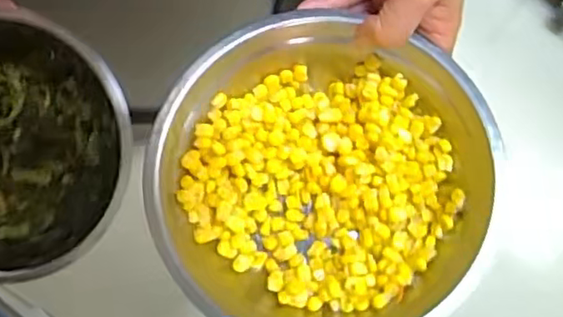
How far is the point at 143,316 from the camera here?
1137 mm

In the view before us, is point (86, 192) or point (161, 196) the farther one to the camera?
point (86, 192)

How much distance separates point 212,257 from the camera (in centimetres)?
35.0

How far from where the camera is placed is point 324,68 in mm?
395

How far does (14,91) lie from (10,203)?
79mm

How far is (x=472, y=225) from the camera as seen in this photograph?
1.092 ft

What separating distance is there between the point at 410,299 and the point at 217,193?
0.397 ft

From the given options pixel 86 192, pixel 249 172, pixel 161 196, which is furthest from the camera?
pixel 86 192

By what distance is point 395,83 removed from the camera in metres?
0.363

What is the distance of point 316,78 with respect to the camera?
1.293ft

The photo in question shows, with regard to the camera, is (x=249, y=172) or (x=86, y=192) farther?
(x=86, y=192)

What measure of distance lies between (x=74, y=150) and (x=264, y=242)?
0.562ft

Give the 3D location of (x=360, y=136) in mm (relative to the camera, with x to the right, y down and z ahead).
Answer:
(47, -13, 361)

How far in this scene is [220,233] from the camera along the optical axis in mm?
353

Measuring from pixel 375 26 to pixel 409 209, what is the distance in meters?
0.107

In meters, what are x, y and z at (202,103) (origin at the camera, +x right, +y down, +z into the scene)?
(-0.045, -0.032, 0.357)

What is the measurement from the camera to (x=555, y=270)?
1.412m

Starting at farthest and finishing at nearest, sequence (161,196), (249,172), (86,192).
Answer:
(86,192), (249,172), (161,196)

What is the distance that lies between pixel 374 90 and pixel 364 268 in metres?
0.104

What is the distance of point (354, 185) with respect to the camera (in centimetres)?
35.9

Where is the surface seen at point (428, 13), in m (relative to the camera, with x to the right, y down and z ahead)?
(0.080, -0.079, 0.325)

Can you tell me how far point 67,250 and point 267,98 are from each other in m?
0.187
